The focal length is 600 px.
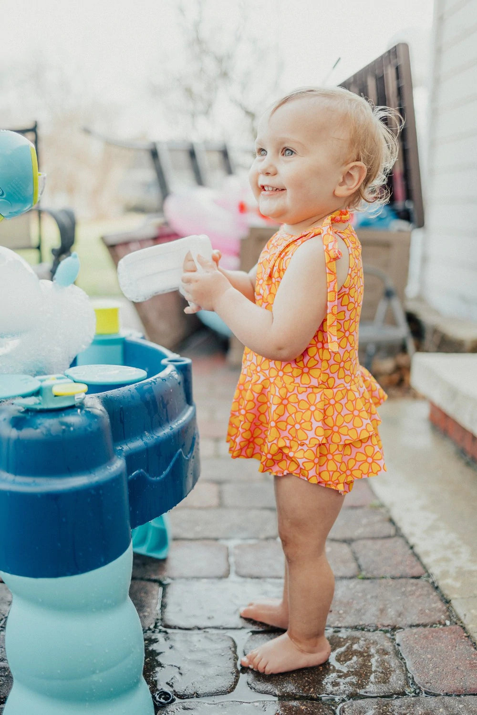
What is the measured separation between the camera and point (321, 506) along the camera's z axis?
119 centimetres

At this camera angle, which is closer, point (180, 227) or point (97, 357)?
point (97, 357)

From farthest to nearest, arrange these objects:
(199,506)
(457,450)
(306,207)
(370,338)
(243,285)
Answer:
(370,338) → (457,450) → (199,506) → (243,285) → (306,207)

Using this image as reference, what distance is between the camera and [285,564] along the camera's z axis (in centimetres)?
154

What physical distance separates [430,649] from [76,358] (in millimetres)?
1040

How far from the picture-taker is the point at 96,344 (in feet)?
4.63

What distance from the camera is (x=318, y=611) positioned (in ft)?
4.09

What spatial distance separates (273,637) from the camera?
1.38 meters

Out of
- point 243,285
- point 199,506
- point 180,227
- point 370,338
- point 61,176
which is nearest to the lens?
point 243,285

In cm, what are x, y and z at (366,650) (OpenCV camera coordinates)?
(28, 65, 133)

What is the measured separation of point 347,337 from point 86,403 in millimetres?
530

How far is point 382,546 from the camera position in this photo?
69.3 inches

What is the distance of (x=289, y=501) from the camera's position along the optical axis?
120cm

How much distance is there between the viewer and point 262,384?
1.23 metres

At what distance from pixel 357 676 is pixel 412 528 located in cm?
68

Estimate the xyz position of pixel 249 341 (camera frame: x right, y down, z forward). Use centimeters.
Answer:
(2, -3, 110)

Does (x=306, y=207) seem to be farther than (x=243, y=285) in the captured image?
No

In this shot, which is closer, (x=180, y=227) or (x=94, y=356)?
(x=94, y=356)

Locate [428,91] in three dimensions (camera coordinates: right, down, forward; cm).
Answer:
(131, -183, 416)

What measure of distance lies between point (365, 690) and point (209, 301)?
2.75ft

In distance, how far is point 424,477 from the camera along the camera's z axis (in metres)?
2.22

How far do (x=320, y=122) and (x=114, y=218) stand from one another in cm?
967

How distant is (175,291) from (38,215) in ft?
3.51
